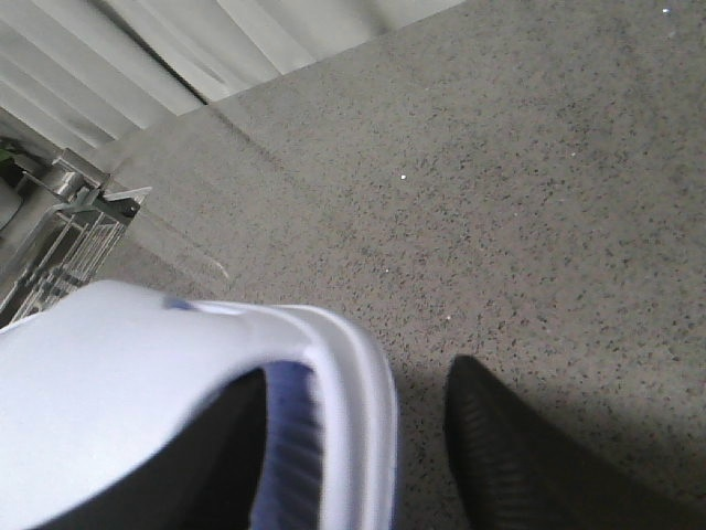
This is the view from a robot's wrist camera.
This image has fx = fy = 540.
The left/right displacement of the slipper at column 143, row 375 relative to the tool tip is 46 millimetres to the left.
